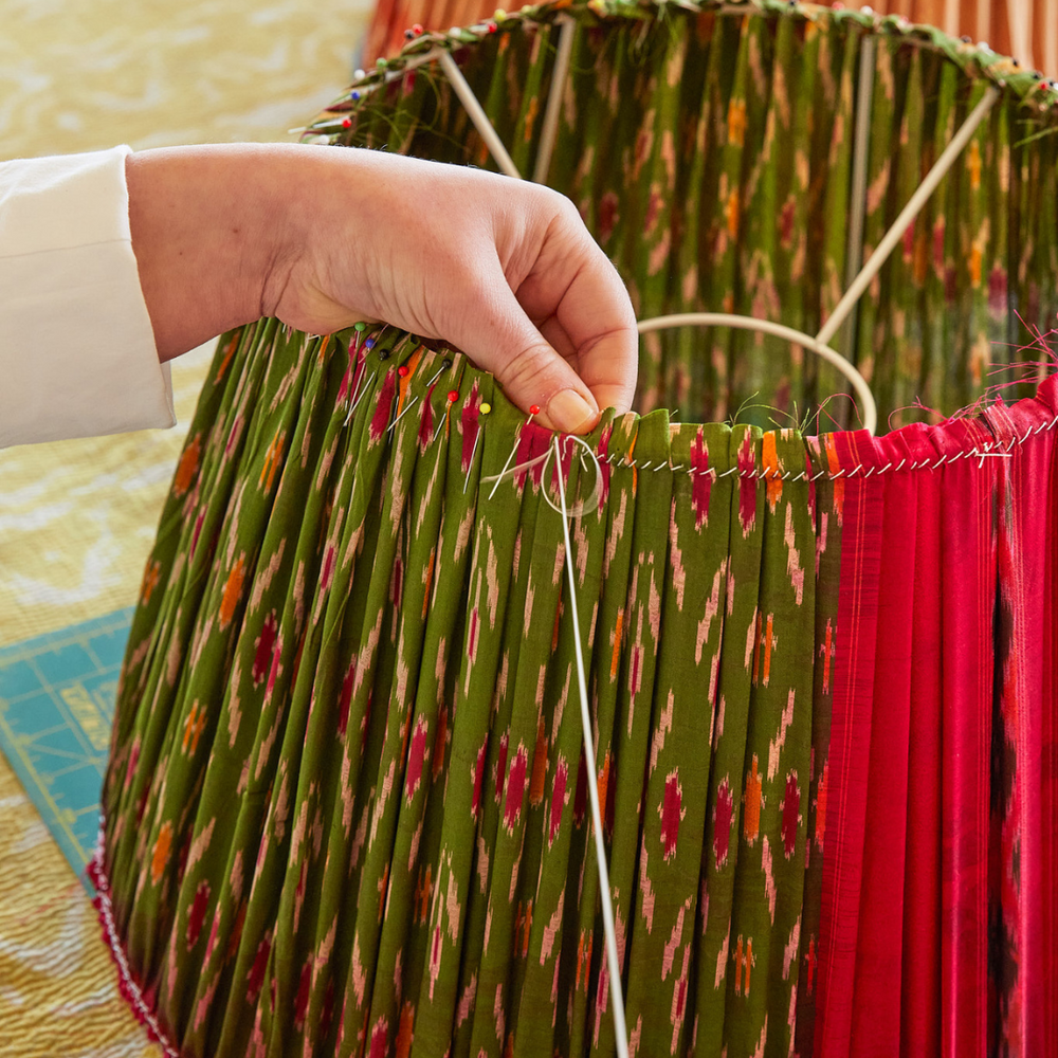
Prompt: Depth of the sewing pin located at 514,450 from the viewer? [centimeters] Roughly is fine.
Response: Estimated at 44 centimeters.

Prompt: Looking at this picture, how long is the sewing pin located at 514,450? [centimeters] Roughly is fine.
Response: That's around 3 centimeters.

